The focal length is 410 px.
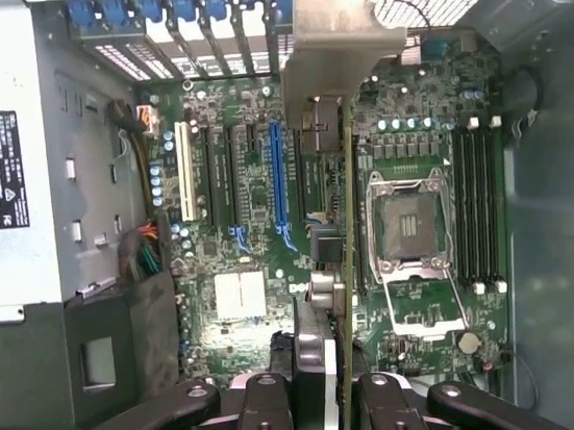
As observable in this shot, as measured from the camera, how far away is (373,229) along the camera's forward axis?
372 millimetres

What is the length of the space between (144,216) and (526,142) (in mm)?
334

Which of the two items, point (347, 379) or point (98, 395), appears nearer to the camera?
point (347, 379)

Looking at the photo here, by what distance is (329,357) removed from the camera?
11.3 cm

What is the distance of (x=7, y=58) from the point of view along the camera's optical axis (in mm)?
225

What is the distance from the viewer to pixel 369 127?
370mm

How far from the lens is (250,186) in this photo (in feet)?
1.22

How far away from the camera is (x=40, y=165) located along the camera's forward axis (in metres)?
0.23

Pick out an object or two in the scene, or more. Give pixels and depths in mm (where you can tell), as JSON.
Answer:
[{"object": "gpu", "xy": [322, 124]}, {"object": "CPU socket", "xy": [408, 228], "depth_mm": 372}]

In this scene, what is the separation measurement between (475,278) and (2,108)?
376 millimetres

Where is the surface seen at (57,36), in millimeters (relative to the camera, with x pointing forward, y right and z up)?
(248, -138, 107)

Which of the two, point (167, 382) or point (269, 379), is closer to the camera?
point (269, 379)

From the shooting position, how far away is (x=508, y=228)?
36.9cm

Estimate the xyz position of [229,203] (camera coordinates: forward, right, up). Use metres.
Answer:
(0.366, -0.051, 0.010)

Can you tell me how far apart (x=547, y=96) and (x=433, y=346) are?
23.2 centimetres

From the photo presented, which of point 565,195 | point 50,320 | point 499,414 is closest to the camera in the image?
point 499,414

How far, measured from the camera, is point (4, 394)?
0.23 metres

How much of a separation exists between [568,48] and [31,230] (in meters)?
0.36
